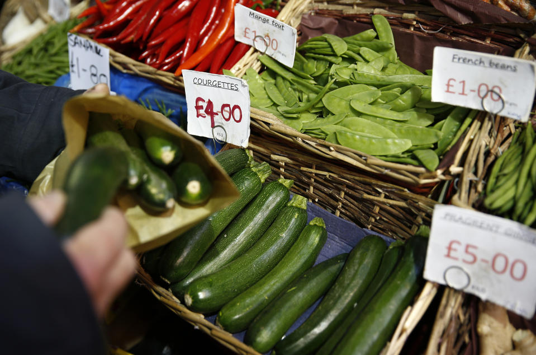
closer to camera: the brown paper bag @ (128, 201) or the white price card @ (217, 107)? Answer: The brown paper bag
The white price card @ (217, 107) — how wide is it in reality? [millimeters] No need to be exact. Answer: 104 millimetres
